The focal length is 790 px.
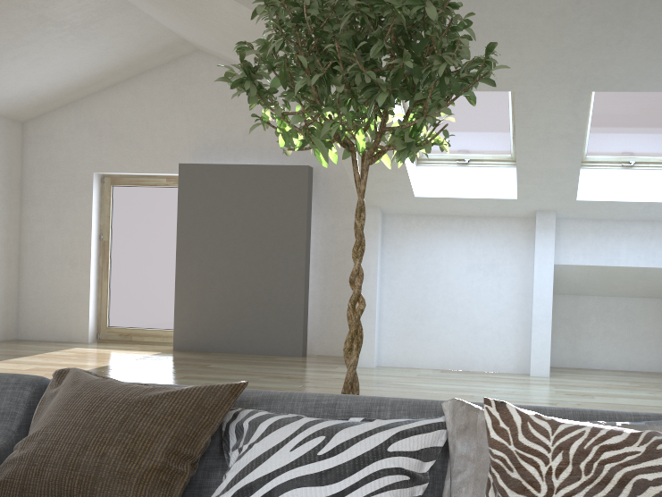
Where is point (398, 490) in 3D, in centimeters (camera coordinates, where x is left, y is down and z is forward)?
(-14, 50, 163)

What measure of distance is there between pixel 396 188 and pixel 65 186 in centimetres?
473

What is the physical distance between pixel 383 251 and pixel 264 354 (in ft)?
6.59

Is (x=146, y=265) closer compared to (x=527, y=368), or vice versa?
(x=527, y=368)

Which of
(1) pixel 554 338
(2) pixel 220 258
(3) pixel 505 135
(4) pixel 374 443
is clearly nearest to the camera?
(4) pixel 374 443

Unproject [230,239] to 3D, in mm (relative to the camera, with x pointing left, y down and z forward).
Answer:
(1173, -105, 9639)

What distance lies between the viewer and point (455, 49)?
2.13 metres

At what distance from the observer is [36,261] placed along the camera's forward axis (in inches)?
419

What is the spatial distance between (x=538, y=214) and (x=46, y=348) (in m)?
5.86

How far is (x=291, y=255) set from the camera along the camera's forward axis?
944 centimetres

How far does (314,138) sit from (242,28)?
16.2 feet

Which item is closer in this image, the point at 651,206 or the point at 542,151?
the point at 542,151

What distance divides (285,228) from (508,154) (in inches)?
114

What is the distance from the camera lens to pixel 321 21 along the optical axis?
2.53 metres

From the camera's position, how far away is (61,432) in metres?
1.87

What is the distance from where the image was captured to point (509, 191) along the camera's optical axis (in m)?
7.90

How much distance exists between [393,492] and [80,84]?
371 inches

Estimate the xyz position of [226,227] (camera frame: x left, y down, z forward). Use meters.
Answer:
(1.23, -0.24, 9.66)

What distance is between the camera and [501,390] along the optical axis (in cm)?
692

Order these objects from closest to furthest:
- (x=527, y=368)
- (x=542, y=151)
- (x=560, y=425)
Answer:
(x=560, y=425), (x=542, y=151), (x=527, y=368)

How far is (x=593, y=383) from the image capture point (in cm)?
747

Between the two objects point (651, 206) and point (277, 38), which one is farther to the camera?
point (651, 206)

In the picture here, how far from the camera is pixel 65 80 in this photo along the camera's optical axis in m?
9.93
